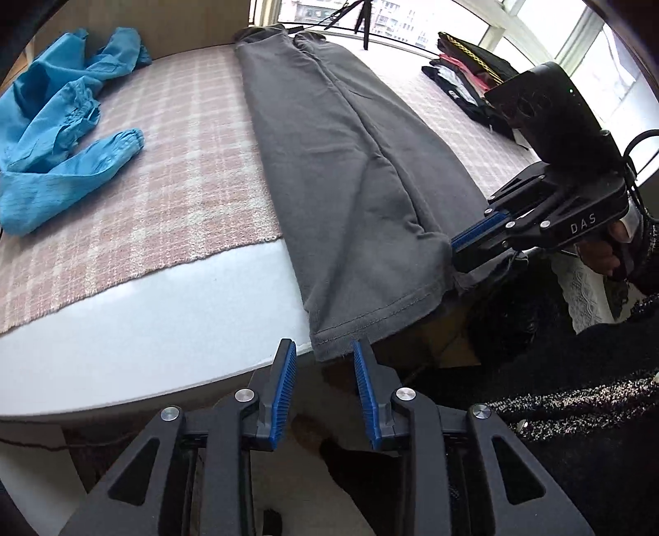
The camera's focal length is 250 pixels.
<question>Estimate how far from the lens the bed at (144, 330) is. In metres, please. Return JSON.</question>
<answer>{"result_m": 0.130}</answer>
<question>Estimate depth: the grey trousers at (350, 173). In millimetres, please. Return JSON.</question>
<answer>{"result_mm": 208}</answer>
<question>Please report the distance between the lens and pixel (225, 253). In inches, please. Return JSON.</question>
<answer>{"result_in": 6.5}</answer>
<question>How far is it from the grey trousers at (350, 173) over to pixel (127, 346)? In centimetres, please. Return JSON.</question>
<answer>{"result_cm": 21.9}</answer>
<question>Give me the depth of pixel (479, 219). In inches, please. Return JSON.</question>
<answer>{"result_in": 9.0}</answer>
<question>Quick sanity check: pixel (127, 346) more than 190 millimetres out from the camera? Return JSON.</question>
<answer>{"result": false}</answer>
